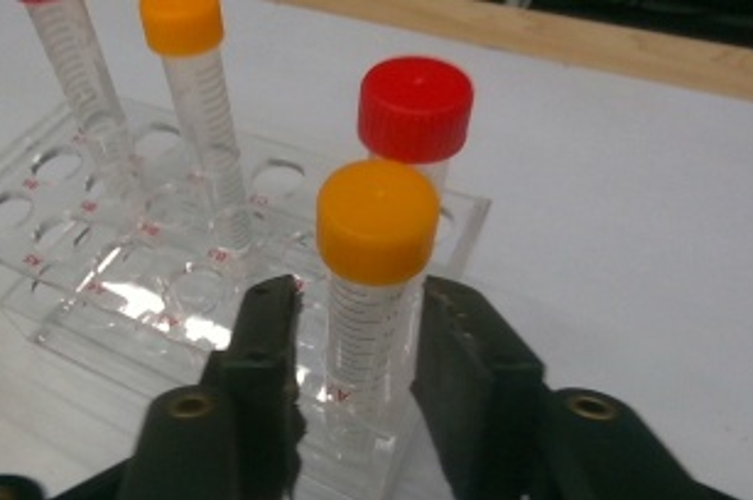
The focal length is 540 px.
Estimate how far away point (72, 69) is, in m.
0.168
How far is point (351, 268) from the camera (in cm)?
7.4
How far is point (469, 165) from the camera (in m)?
0.271
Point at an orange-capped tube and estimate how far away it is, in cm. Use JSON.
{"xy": [376, 265], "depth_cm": 7.2}
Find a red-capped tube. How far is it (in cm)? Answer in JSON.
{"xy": [415, 109], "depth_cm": 9.2}
